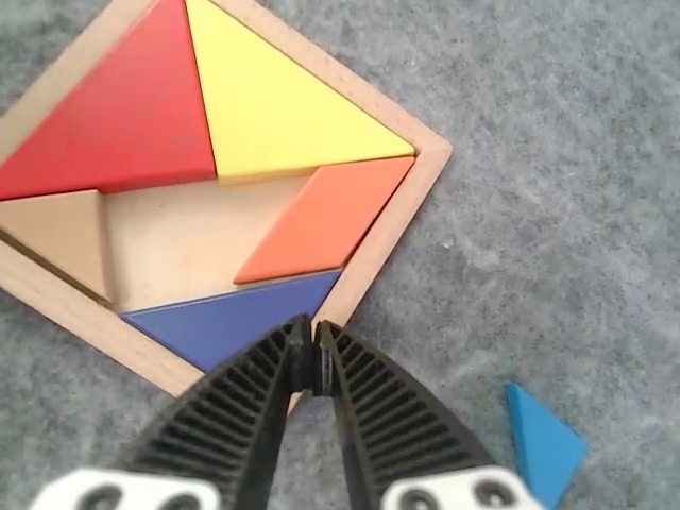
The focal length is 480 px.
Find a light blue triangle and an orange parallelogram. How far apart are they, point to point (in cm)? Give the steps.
Light blue triangle: at (542, 441), depth: about 16.8 cm
Orange parallelogram: at (324, 218), depth: about 16.0 cm
Difference in the image plane: about 10.8 cm
Depth difference = 16.8 - 16.0 = 0.8 cm
Distance = sqrt(difference in the image plane^2 + depth difference^2) = sqrt(10.8^2 + 0.8^2) = 10.8 cm
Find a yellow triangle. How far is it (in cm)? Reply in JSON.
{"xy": [271, 101], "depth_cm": 16.2}
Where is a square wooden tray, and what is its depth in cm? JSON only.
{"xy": [430, 175], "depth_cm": 17.2}
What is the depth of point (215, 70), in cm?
15.9
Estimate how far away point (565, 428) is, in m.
0.171
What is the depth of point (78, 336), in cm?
14.6
